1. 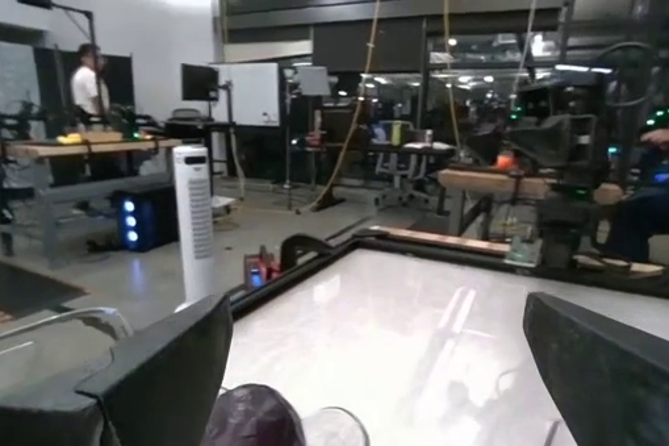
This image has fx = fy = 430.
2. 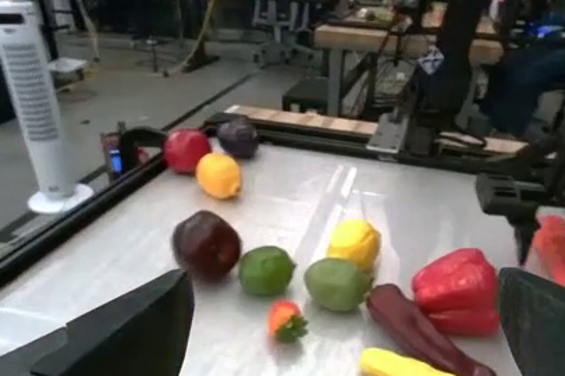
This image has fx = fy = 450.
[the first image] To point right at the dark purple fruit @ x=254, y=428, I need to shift 4.6 centimeters left and 7.8 centimeters down.
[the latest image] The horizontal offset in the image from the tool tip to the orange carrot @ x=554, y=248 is 24.5 centimeters right.
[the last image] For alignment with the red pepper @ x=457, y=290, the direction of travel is right.
